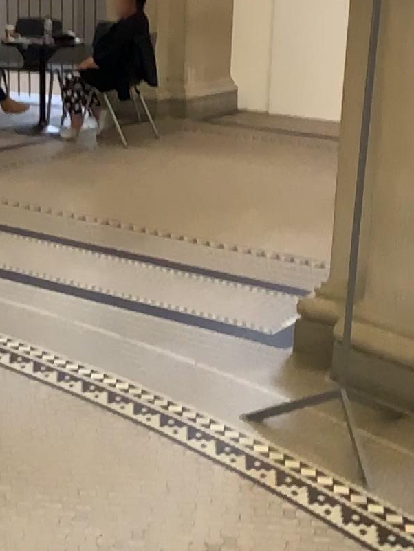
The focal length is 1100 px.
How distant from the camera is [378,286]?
3.79 m

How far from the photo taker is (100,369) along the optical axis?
3891mm

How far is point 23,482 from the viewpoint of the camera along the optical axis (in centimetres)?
308

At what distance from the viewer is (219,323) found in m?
4.38

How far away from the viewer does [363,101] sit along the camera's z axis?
368 centimetres

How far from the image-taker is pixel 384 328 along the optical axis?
377cm

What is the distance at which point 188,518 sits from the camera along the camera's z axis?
293 centimetres

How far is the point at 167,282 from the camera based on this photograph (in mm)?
4850
